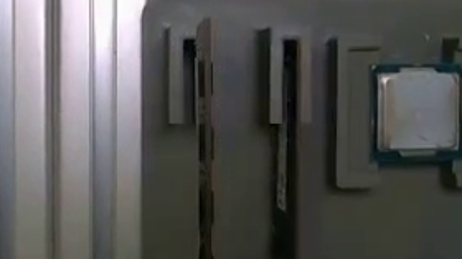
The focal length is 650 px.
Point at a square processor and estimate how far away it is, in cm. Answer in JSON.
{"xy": [418, 129], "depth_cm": 24.4}
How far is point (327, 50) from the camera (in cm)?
24.9
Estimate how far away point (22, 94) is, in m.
0.26
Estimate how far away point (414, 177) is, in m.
0.26
